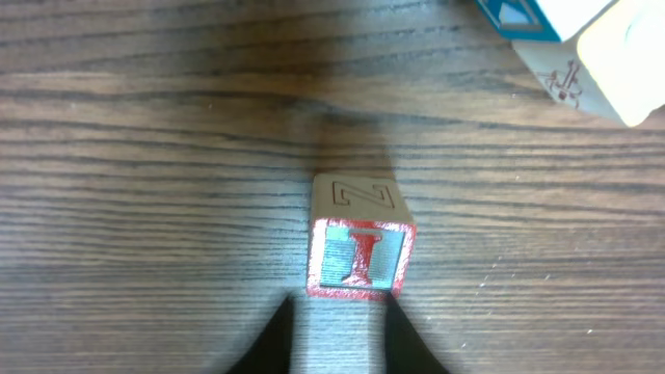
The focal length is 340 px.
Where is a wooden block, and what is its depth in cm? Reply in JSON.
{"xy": [364, 226], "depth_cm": 9.1}
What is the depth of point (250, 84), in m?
0.106
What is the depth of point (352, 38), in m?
0.101
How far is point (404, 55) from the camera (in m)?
0.104
